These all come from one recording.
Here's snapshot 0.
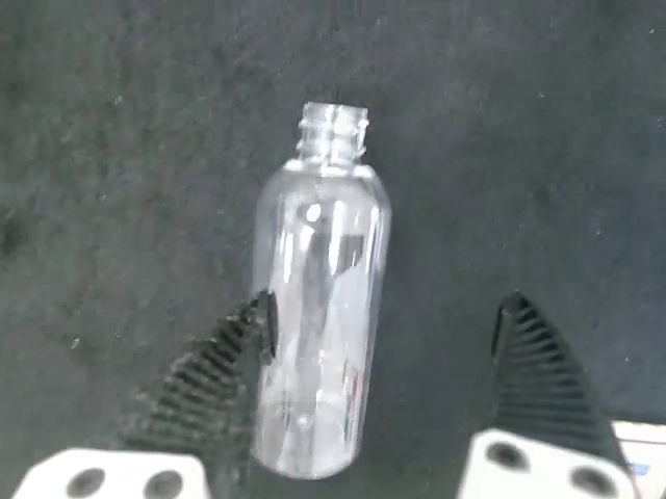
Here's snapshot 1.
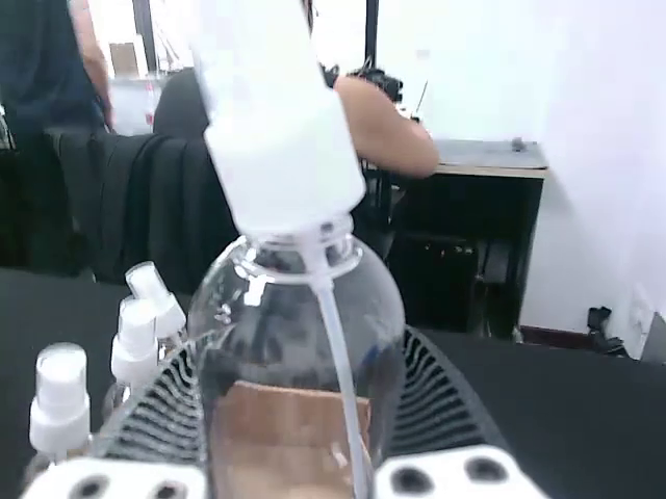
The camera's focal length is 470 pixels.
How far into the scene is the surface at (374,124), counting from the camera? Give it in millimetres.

~894 millimetres.

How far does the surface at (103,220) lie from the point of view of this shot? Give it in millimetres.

~693 millimetres.

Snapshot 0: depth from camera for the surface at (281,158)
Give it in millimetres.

~156 millimetres.

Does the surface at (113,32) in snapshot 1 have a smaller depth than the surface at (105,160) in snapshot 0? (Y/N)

N.

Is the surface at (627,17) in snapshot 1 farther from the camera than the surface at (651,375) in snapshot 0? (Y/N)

Y.

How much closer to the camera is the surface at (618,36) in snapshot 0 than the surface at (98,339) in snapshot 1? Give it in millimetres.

292 millimetres.

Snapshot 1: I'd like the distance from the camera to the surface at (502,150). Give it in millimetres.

~1513 millimetres.

